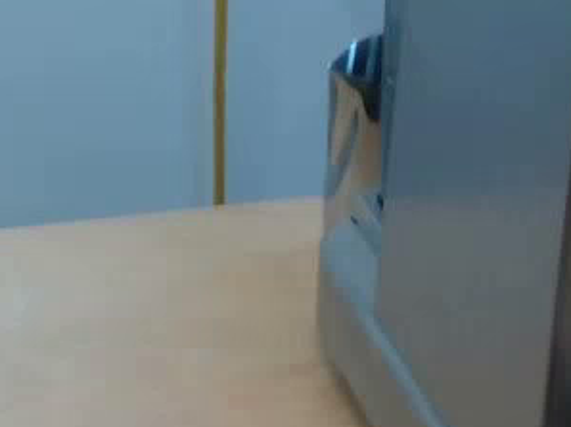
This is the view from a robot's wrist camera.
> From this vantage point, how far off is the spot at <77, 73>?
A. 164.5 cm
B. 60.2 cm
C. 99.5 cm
C
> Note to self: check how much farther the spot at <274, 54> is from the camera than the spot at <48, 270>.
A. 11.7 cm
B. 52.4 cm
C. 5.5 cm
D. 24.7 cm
B
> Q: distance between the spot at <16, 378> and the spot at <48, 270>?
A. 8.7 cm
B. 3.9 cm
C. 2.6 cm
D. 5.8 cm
A
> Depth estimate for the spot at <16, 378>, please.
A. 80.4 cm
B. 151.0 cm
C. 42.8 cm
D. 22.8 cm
C
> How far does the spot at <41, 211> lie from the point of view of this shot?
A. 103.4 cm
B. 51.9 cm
A
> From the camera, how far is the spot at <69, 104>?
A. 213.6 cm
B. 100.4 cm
B
